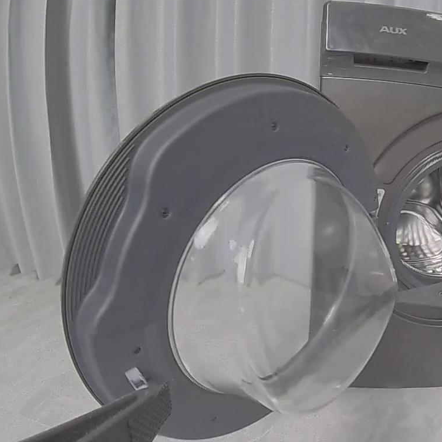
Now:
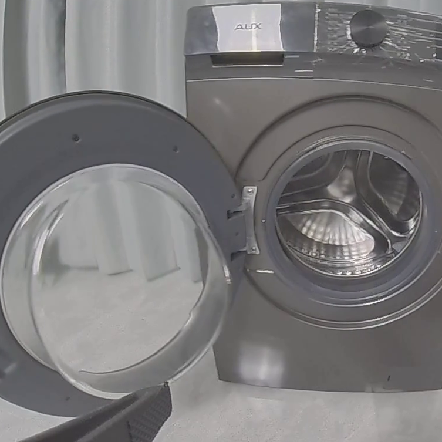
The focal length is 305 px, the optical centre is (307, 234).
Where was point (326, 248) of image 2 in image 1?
[405, 249]
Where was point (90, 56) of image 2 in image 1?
[142, 43]
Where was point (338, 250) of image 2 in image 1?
[416, 250]
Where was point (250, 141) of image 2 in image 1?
[386, 144]
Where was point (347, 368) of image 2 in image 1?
[438, 364]
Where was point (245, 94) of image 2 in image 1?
[386, 97]
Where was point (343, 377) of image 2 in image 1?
[432, 373]
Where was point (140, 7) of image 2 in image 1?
out of view
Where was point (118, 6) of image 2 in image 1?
out of view
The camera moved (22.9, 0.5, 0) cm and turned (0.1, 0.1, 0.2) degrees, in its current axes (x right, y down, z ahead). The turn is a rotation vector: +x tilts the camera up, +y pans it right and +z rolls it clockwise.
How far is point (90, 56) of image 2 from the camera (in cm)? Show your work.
Match in image 1: (142, 43)
Lens distortion: too large to triangulate
Estimated depth ≈ 83.4 cm
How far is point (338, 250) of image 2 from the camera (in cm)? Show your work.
Match in image 1: (416, 250)
Lens distortion: too large to triangulate
Estimated depth ≈ 80.6 cm
